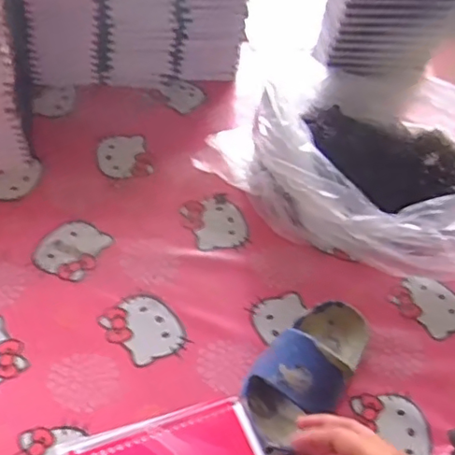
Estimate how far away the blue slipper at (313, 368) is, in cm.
55.0
